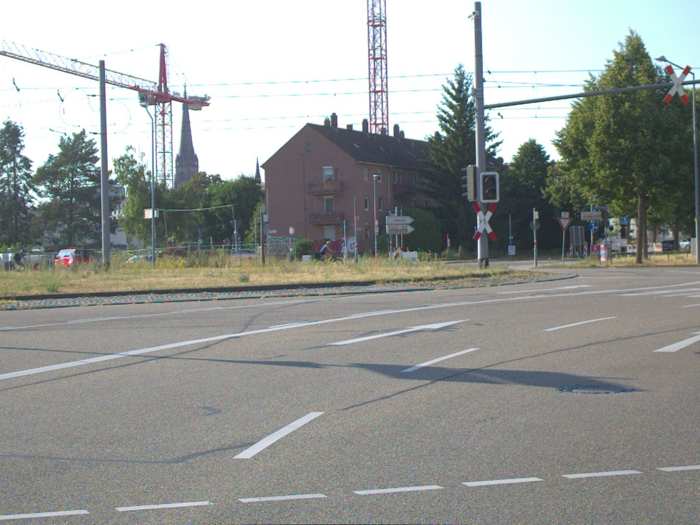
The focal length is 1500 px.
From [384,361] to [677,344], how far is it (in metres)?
4.21

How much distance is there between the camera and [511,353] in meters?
18.7

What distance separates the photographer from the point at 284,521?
801 centimetres

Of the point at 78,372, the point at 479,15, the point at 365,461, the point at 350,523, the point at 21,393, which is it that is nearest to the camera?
the point at 350,523

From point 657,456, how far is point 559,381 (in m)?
4.92

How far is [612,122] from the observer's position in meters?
77.2

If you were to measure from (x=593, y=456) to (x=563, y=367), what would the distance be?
21.7 feet

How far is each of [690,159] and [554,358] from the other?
62.2 metres

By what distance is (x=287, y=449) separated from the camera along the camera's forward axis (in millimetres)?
10750

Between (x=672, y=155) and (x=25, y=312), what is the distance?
177 ft

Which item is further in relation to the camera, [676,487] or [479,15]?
[479,15]

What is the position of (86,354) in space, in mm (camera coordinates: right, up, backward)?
(-3353, -1156, -19031)

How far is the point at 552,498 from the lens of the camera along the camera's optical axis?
873 cm

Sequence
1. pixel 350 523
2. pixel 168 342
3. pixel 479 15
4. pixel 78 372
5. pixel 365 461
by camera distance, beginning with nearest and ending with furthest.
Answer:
1. pixel 350 523
2. pixel 365 461
3. pixel 78 372
4. pixel 168 342
5. pixel 479 15

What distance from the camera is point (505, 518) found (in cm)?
810

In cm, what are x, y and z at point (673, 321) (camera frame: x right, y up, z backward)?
(502, -92, -2338)

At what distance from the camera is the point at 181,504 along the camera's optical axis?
8.52 meters

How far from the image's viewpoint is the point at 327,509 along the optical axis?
27.5 ft

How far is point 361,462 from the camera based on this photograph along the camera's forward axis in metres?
10.1

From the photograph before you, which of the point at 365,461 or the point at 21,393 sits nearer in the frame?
the point at 365,461

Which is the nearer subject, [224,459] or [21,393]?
[224,459]

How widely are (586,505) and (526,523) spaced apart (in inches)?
23.9

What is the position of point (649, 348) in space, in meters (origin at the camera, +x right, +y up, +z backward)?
(3.76, -1.08, -18.91)
